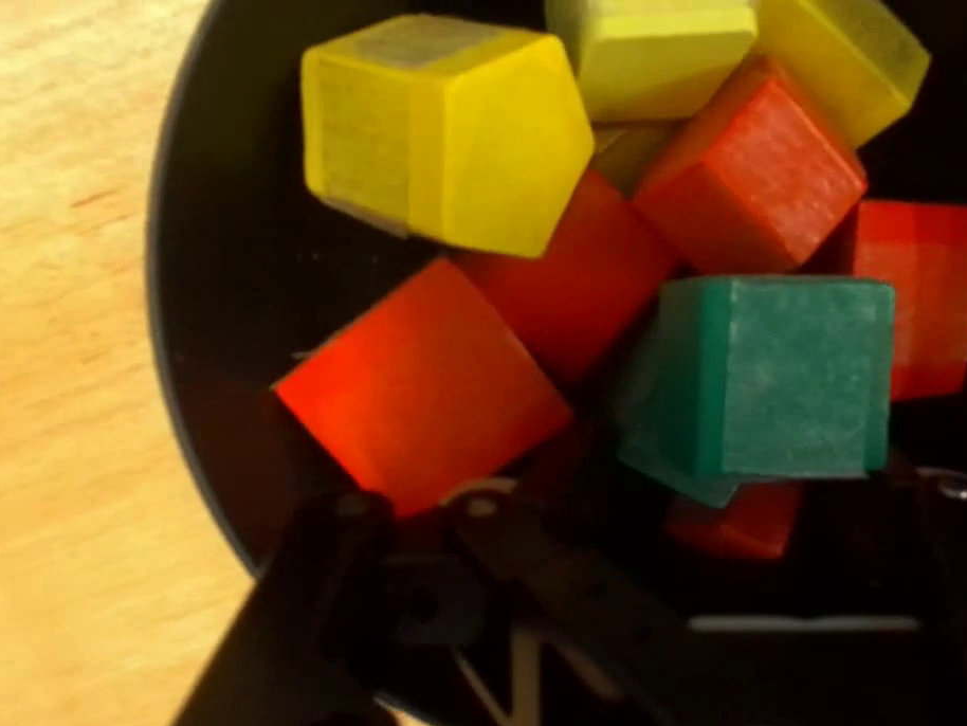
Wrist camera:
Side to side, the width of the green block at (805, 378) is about 3.8 centimetres.
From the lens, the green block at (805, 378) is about 11.9 centimetres away.
